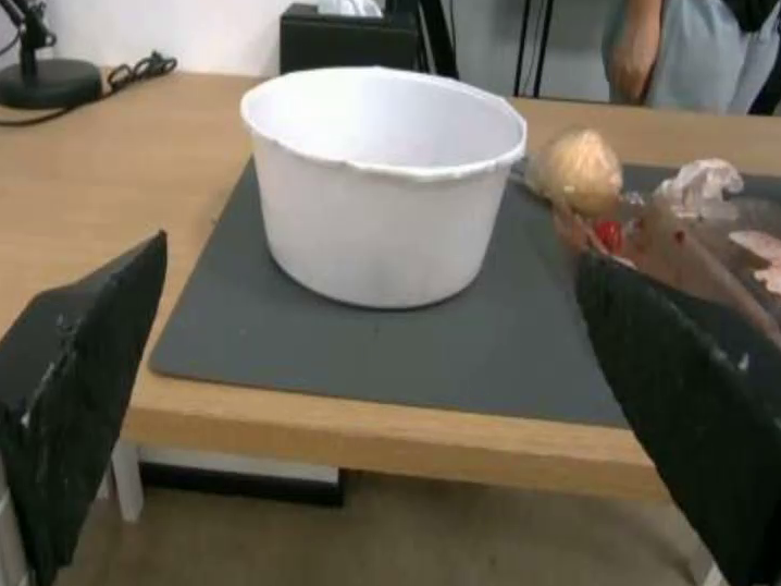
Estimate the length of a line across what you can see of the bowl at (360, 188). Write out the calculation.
Real span ≈ 18.0 cm
Endpoints: (258, 188), (504, 188)
Apparent span = 504 − 258 = 246 px
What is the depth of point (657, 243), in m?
0.424
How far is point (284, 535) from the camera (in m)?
1.208
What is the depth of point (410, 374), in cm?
34.6
